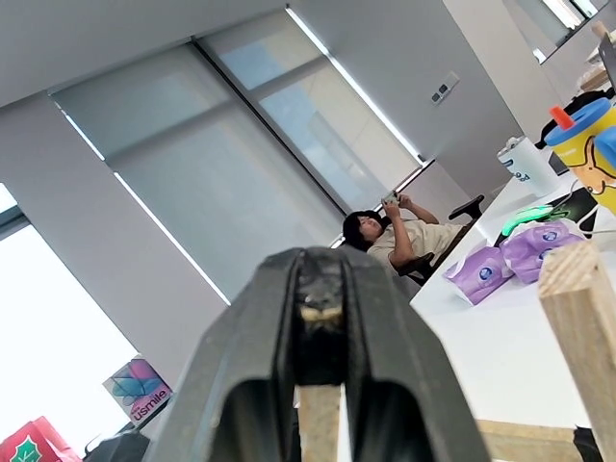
Prompt: What distance is there between the spot at (486,229) and the spot at (587,279)?
a: 37.7 inches b: 24.6 inches
Response: a

Prompt: In the actual world, the spot at (70,145) is how far from the spot at (36,193)?
a: 29.7 inches b: 12.2 inches c: 19.0 inches
Response: b

Prompt: Compare the depth of the spot at (587,279) and the spot at (70,145); which is closer to the camera?
a: the spot at (70,145) b: the spot at (587,279)
Response: b

Prompt: Okay, the spot at (36,193) versus the spot at (584,131): which one's closer to the camera?
a: the spot at (36,193) b: the spot at (584,131)
Response: b

Prompt: Guess how far the spot at (518,147) is from the lens.
a: 31.2 inches b: 68.6 inches
Response: a

Prompt: Please report the distance between the lens and the spot at (486,229).
a: 19.1 inches b: 36.6 inches c: 70.2 inches
Response: b

Prompt: What's the distance to the spot at (134,295) from the camera position?
a: 107.9 inches b: 197.7 inches c: 58.9 inches
Response: c

